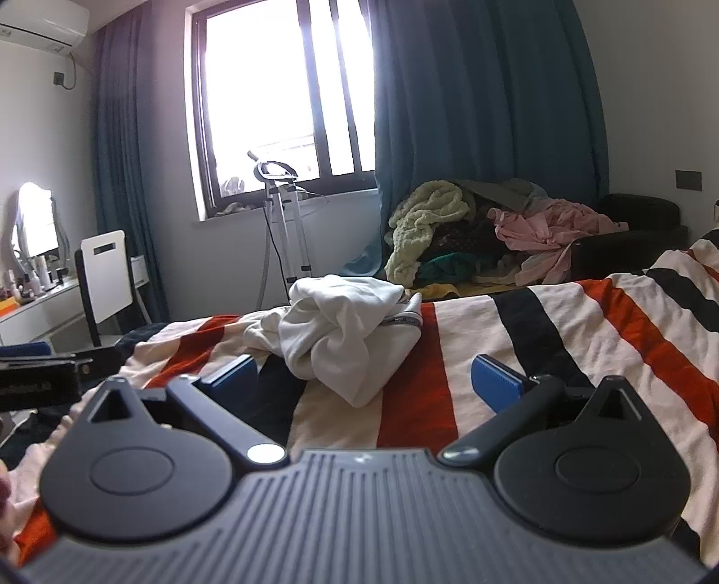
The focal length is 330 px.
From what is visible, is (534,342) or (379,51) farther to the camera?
(379,51)

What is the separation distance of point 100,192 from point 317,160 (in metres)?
1.45

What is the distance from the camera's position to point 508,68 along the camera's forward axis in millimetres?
1451

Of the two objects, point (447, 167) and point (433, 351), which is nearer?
point (433, 351)

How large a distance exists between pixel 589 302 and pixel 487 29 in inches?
65.65

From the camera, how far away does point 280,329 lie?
0.56 m

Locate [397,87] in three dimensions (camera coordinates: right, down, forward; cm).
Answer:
(16.3, -99.7, 150.8)

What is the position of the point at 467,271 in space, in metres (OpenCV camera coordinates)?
(0.398, -0.043, 1.276)

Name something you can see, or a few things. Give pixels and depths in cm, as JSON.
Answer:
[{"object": "striped bed cover", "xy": [562, 328], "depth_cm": 50.1}, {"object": "crumpled white garment", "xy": [346, 328], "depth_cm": 48.4}]

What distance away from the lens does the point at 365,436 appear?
378 millimetres

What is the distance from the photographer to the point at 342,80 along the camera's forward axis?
5.513 ft

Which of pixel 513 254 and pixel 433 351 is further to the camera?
pixel 513 254

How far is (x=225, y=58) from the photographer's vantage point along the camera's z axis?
1.66 metres

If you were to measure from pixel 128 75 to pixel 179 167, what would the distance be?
2.643ft

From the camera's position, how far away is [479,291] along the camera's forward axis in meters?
1.21

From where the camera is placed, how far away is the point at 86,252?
1.01 metres

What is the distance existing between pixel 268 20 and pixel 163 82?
785 mm

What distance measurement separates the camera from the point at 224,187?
6.099ft
